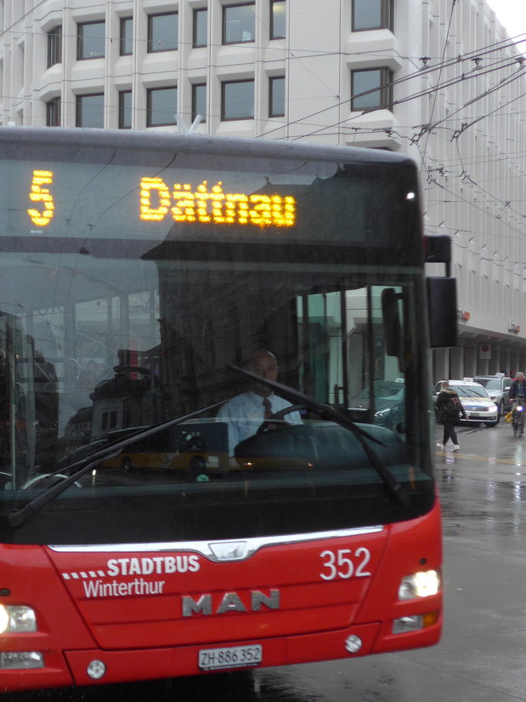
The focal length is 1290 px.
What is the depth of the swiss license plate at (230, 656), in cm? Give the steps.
Opposite edges: (197, 661), (262, 655)
Real span ≈ 28.7 cm
Span in pixels = √((262 - 197)² + (661 - 655)²) = 65 px
Depth = focal length × real span / span in pixels = 1290 × 28.7 / 65 = 569.6 cm
